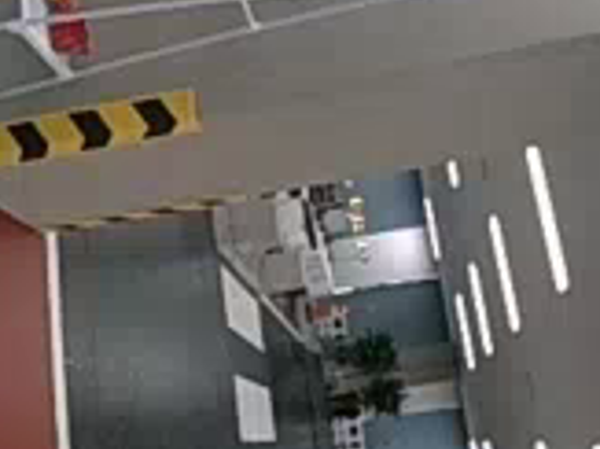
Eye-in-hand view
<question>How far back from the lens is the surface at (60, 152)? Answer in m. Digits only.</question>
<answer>2.26</answer>
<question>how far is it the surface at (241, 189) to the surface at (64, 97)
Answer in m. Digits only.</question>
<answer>0.78</answer>
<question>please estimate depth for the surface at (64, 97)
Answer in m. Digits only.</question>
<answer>2.23</answer>
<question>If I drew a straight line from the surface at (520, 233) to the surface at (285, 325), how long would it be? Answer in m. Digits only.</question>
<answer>4.30</answer>
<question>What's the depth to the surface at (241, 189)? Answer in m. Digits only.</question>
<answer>2.81</answer>
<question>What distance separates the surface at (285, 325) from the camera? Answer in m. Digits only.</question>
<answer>11.11</answer>
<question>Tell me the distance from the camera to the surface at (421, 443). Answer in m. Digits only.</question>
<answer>14.74</answer>
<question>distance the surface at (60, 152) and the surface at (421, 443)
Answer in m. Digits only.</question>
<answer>13.48</answer>
